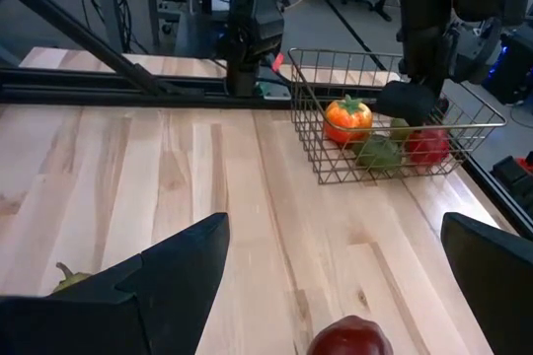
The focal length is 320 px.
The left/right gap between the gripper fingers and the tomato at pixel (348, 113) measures 0.04 m to the right.
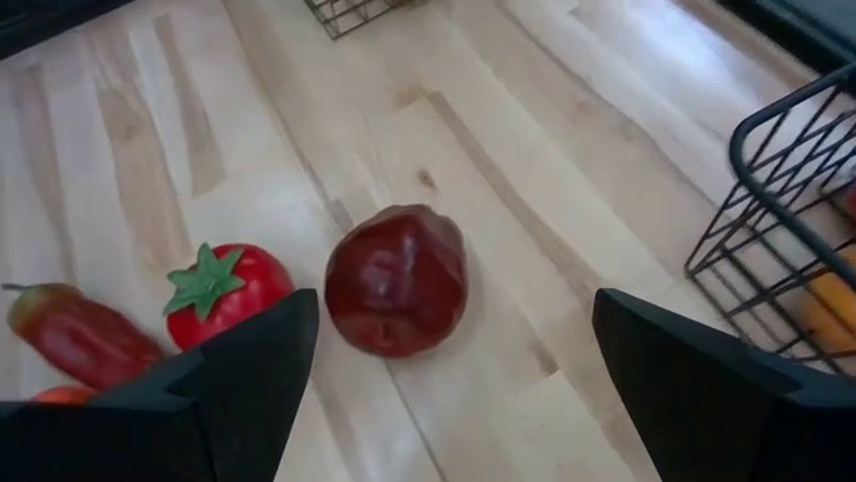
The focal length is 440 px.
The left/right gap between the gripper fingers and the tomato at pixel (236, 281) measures 0.11 m to the left.
